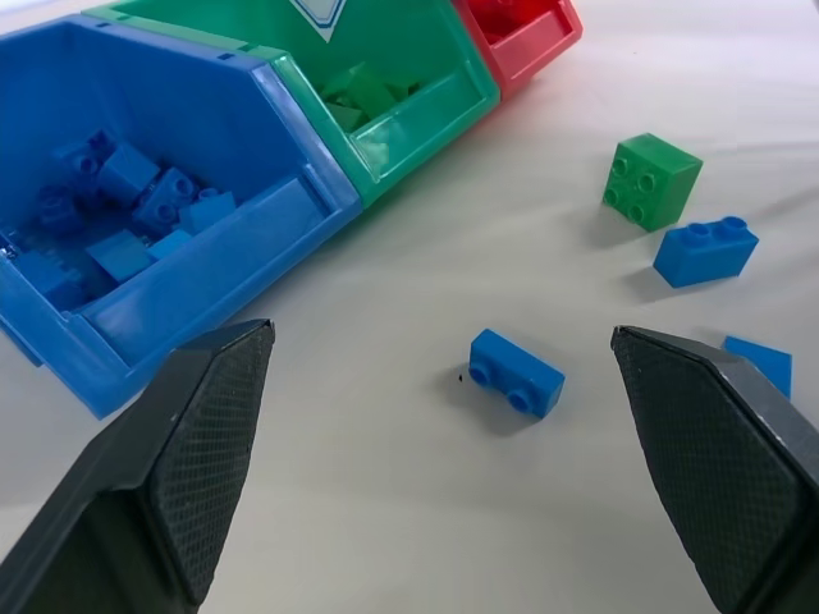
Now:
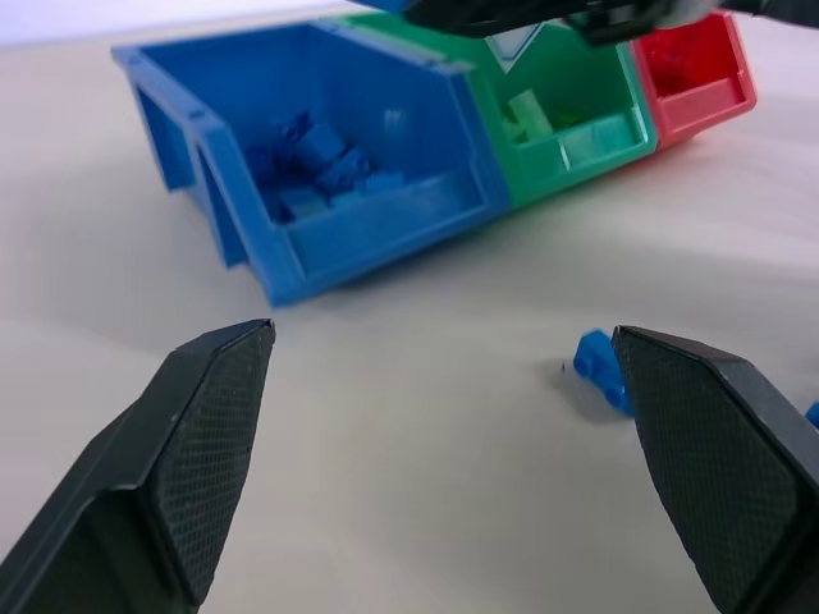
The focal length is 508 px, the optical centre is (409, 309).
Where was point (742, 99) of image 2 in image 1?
[569, 29]
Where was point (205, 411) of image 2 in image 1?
on the gripper
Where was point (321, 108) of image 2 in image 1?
[116, 125]
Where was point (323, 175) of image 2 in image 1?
[140, 208]
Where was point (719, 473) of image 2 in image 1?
on the gripper
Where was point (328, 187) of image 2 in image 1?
[149, 222]
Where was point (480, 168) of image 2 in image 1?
[317, 170]
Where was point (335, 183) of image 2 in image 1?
[157, 216]
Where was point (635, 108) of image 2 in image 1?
[467, 61]
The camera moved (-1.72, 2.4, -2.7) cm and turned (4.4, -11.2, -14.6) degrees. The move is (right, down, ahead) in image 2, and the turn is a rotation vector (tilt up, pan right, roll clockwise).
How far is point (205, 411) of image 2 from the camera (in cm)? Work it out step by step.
In image 1: it moves with the camera, so can't triangulate
Depth by eye ≈ 6.9 cm
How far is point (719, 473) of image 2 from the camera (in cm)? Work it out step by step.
In image 1: it moves with the camera, so can't triangulate
Depth by eye ≈ 6.9 cm
